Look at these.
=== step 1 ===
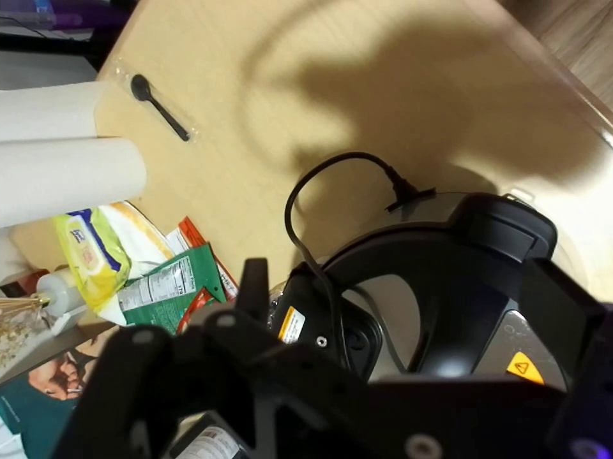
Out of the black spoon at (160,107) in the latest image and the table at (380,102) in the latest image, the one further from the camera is the black spoon.
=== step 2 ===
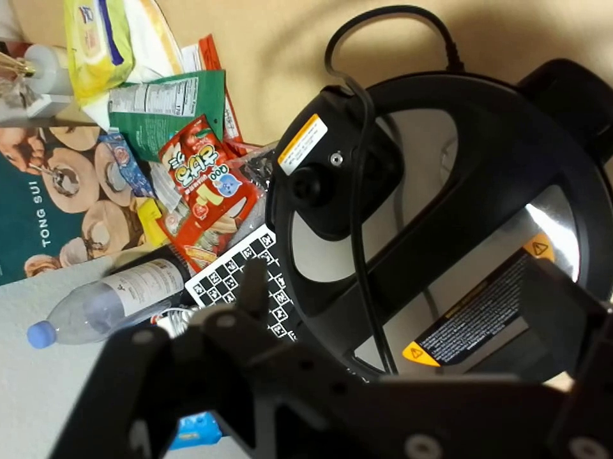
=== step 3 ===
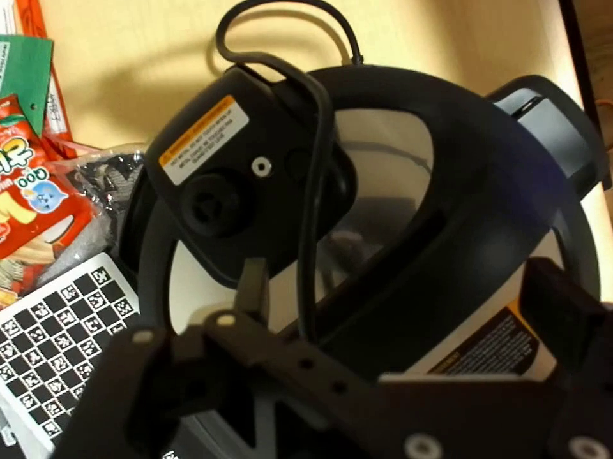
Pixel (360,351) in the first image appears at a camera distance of 37.7 cm.
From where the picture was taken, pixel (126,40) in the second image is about 71.8 cm away.
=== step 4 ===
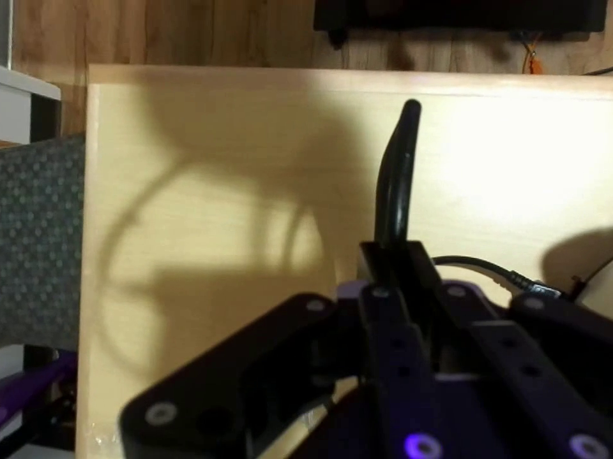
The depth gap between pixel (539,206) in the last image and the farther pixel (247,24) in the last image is 84.6 cm.
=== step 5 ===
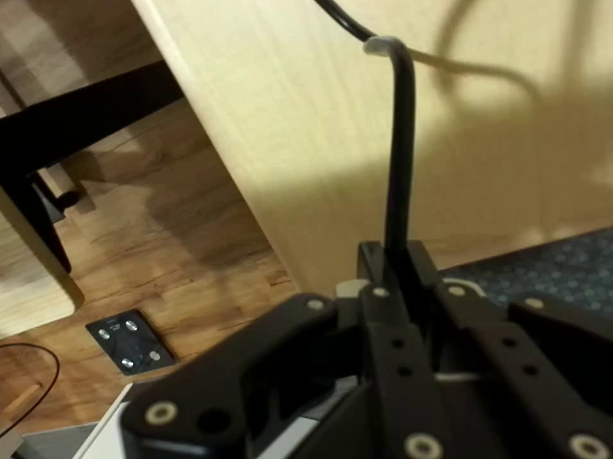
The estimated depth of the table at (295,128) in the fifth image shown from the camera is 42.1 cm.
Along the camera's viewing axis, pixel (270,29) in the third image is 49.0 cm out.
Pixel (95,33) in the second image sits 72.9 cm from the camera.
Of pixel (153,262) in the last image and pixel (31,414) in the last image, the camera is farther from pixel (31,414) in the last image.
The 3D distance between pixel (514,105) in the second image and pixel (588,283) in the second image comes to 12.9 cm.
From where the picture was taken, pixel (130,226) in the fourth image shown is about 53.0 cm away.
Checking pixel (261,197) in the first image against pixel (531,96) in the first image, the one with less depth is pixel (531,96) in the first image.
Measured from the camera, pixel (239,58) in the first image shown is 67.1 cm away.
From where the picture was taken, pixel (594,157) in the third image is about 26.3 cm away.
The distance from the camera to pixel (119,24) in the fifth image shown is 123.7 cm.
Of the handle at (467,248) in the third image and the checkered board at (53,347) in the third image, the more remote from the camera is the checkered board.
